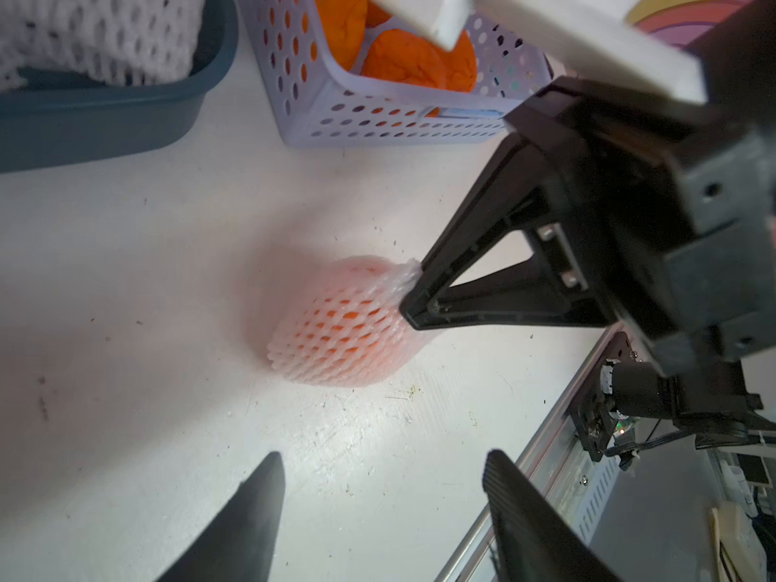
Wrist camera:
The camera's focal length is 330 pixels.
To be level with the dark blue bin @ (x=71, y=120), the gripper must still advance 66 mm.
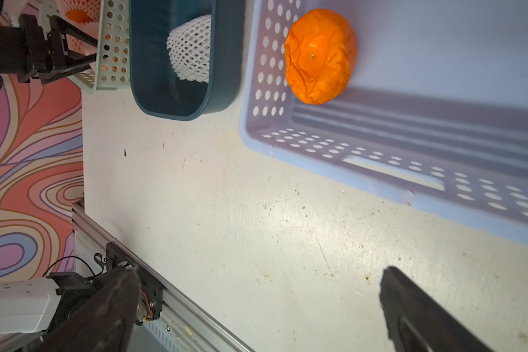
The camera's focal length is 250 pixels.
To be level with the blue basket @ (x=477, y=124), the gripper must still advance 123 mm.
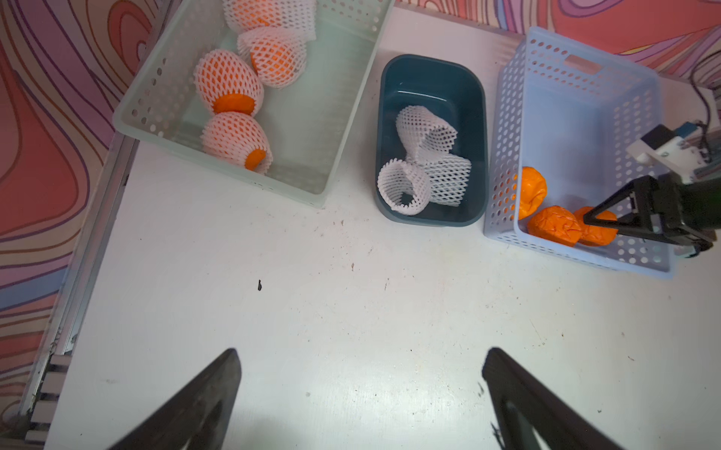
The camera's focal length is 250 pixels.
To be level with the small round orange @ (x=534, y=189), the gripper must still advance 298 mm.
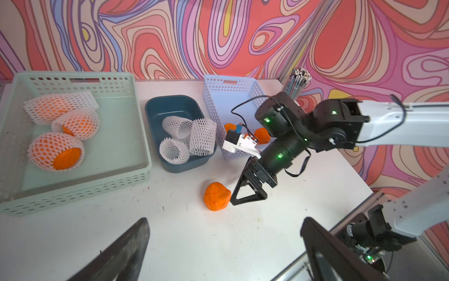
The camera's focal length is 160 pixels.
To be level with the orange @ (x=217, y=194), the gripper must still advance 223 mm.
